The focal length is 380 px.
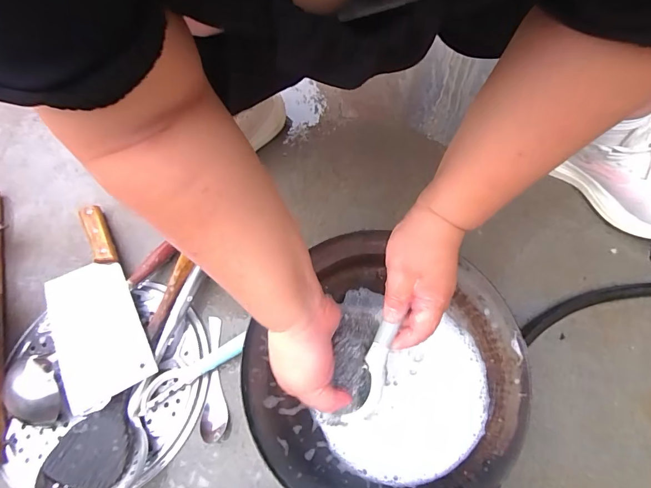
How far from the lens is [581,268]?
0.547 meters

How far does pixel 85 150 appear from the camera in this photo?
0.777 feet

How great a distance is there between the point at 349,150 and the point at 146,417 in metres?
0.511

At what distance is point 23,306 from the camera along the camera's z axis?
0.577 metres

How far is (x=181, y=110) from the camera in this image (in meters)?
0.254

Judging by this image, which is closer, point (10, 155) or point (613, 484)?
point (613, 484)

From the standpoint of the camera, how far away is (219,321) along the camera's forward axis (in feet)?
1.793

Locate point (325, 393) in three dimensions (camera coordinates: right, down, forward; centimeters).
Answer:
(0.0, 13.3, 33.7)

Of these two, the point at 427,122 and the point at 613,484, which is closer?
the point at 613,484

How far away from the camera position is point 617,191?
0.540 m

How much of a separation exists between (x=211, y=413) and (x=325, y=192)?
0.364 m

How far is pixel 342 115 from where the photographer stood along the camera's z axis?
69.6 centimetres

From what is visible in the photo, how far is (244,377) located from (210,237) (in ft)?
0.675

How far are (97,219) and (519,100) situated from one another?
609 millimetres

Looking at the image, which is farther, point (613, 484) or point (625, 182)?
point (625, 182)

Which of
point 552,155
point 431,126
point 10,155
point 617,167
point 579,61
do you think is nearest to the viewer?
point 579,61

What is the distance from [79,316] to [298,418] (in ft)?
1.100

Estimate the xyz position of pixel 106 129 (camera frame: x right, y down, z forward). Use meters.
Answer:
(-0.130, -0.068, 0.226)

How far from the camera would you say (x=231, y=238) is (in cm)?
28.3

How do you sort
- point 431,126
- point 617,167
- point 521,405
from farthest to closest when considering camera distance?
point 431,126 → point 617,167 → point 521,405

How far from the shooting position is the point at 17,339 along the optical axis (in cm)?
55.0

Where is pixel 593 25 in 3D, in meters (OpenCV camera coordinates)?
(0.161, -0.131, 0.228)

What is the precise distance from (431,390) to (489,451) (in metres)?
0.086
